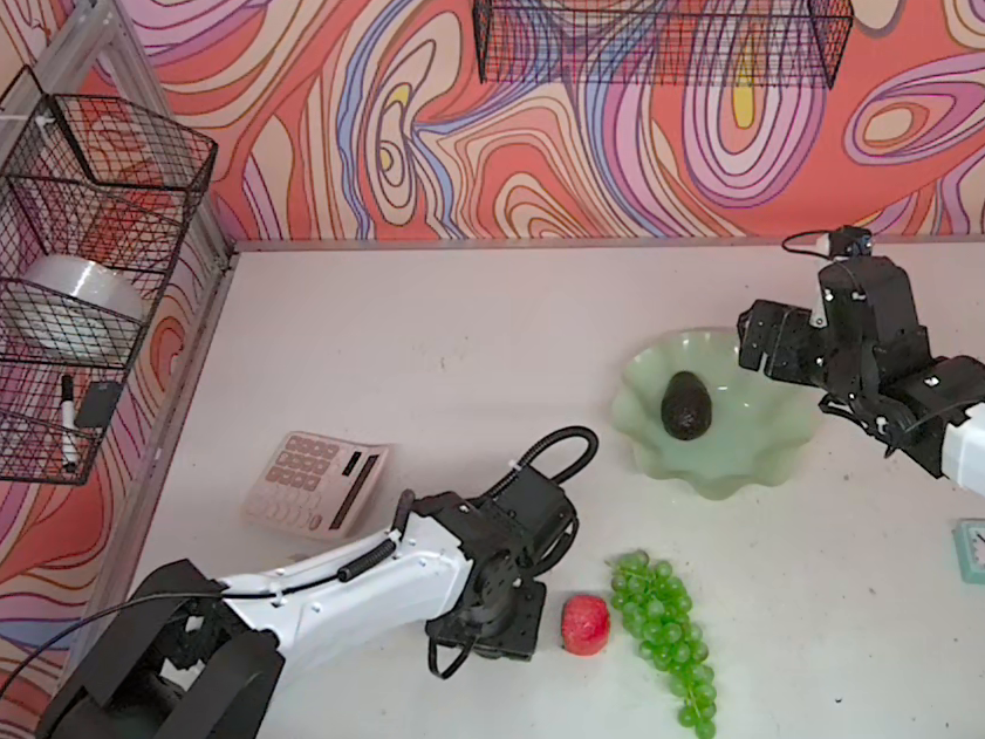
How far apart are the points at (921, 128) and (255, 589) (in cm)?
100.3
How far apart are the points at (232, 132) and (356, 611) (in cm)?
80.7
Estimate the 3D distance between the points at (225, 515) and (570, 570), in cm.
38.7
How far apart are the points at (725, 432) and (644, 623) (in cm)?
28.3
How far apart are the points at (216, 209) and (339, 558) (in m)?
0.83
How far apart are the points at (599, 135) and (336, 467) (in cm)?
54.1
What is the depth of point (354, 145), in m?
1.15
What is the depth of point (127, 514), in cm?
101.3
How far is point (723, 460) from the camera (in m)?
1.00
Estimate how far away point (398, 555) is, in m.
0.57
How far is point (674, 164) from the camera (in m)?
1.18
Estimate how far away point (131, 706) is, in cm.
45.2
